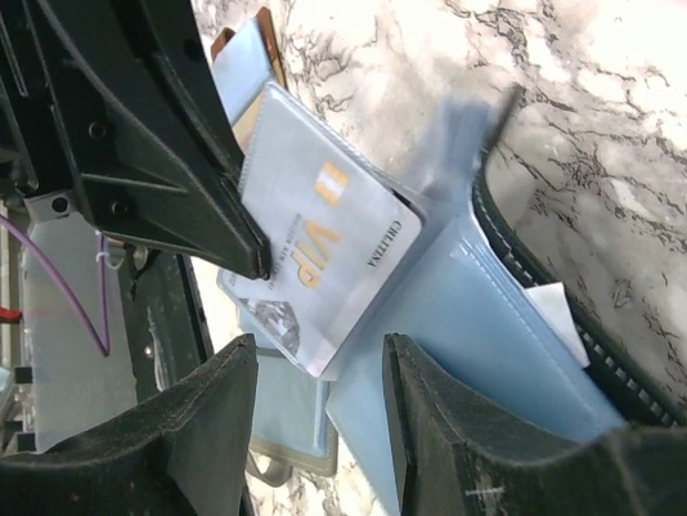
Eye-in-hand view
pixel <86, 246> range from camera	68.2 centimeters
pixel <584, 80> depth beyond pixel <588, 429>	10.0 centimeters
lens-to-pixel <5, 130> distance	27.2 centimeters
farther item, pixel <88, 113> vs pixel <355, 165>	pixel <88, 113>
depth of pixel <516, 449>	6.7 centimeters
